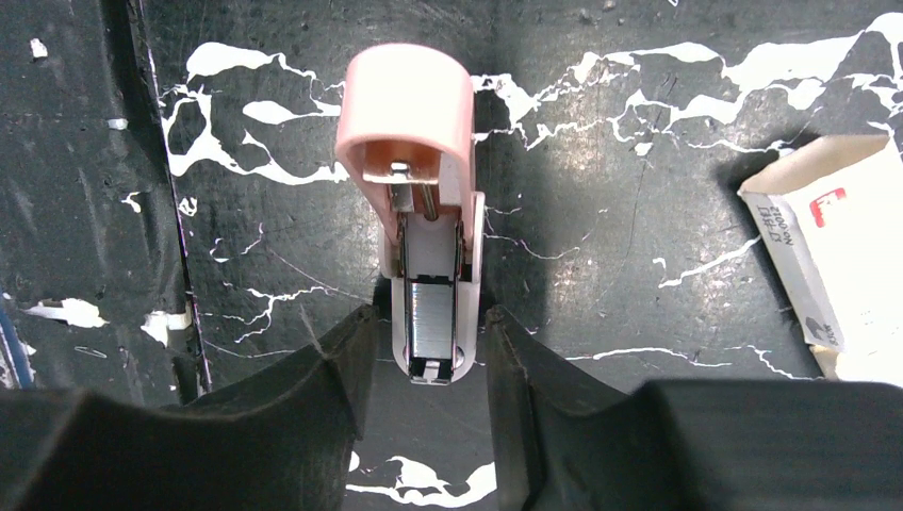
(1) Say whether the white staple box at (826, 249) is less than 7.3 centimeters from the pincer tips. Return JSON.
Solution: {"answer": false}
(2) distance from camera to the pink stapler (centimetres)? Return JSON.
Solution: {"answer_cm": 6.8}
